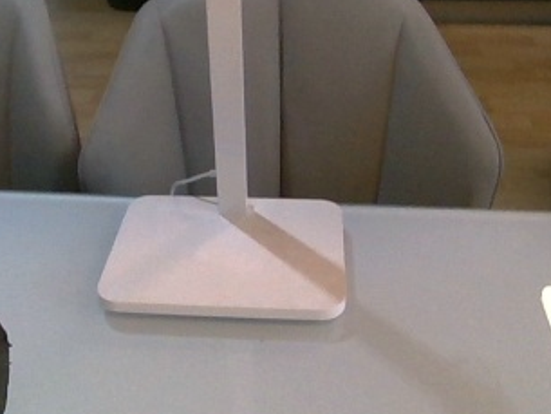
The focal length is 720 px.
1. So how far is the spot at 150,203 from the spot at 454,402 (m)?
Approximately 0.384 m
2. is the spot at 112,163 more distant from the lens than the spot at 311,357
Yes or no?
Yes
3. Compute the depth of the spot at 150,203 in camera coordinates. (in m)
Approximately 0.790 m
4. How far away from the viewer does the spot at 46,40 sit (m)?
Approximately 0.923 m
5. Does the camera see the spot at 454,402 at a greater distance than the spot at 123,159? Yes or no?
No
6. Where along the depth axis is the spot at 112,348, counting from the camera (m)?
Approximately 0.627 m
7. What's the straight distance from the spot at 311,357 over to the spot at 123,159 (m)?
Approximately 0.386 m
